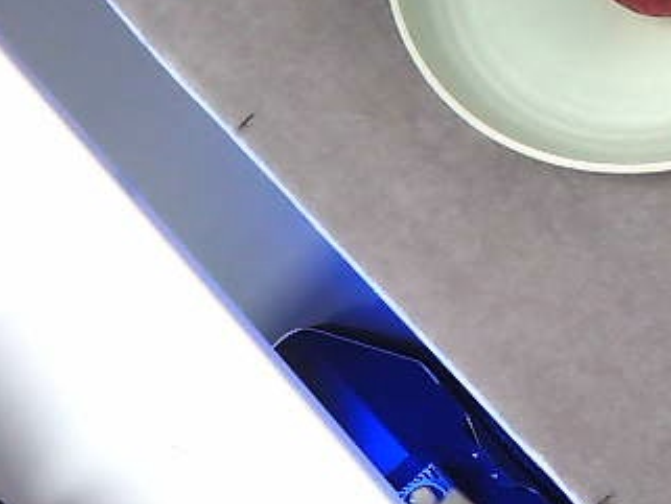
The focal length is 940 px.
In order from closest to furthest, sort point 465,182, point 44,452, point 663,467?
point 663,467, point 465,182, point 44,452

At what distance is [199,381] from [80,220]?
9.6cm

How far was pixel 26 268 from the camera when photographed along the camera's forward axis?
1.450 ft

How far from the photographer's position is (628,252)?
358 millimetres

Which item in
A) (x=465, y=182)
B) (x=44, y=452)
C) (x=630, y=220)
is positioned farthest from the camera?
(x=44, y=452)

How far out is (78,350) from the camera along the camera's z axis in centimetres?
42.4

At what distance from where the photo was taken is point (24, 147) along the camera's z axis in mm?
460

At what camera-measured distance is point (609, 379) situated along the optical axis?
13.70 inches

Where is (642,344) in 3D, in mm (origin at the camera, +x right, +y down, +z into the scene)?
(117, 34, 347)

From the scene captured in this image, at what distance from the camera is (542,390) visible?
35.5 cm

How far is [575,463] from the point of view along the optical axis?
34.4 cm

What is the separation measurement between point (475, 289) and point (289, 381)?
8.7cm

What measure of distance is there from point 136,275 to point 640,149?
220 mm

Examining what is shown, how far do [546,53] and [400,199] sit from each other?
84 millimetres

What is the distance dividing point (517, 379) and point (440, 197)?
8.2 cm

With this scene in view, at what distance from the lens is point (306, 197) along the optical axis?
0.405 m

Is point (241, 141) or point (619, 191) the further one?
point (241, 141)

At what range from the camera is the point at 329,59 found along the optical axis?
41.7 cm

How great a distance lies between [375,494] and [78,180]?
0.199m

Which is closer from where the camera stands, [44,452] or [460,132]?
[460,132]

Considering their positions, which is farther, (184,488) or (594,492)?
(184,488)

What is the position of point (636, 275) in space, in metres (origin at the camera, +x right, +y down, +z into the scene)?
(0.116, 0.008, 0.354)

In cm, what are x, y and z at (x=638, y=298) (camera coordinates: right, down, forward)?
(11.6, 1.7, 35.2)
